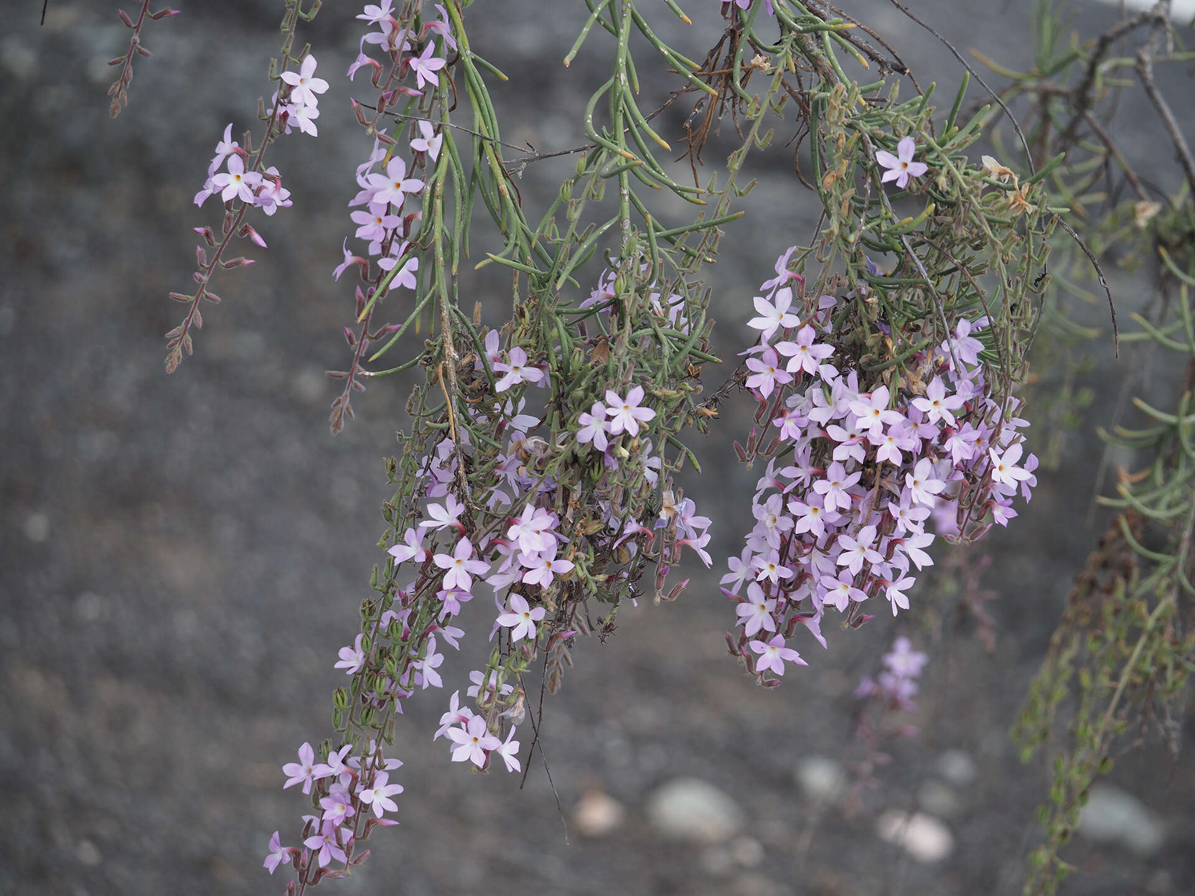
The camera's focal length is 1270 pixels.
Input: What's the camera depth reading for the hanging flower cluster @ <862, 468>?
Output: 13.4 inches
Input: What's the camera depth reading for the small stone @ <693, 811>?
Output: 29.4 inches
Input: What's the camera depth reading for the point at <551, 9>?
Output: 31.6 inches
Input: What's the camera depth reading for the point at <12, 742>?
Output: 29.2 inches
